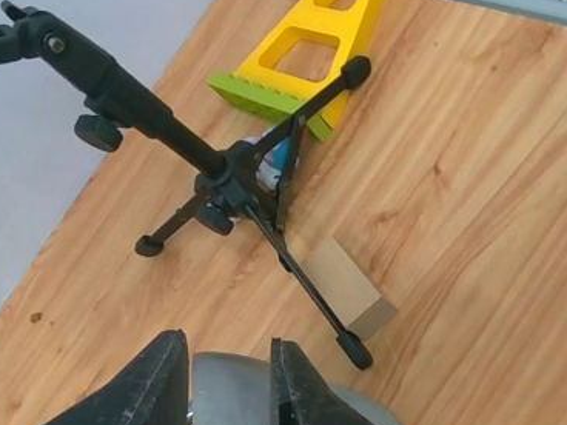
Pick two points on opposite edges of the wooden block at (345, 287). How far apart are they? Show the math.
Real size ≈ 5.5 cm
Opposite edges: (314, 251), (380, 328)
Apparent size = sqrt((380 - 314)^2 + (328 - 251)^2) = 101 px
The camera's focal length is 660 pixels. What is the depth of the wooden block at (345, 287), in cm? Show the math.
Distance from the camera = focal length * real size / apparent size = 660 * 5.5 / 101 = 35.9 cm
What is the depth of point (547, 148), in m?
0.335
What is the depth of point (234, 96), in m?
0.444
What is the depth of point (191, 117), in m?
0.505
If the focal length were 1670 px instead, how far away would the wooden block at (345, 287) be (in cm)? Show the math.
Distance from the camera = focal length * real size / apparent size = 1670 * 5.5 / 101 = 90.9 cm
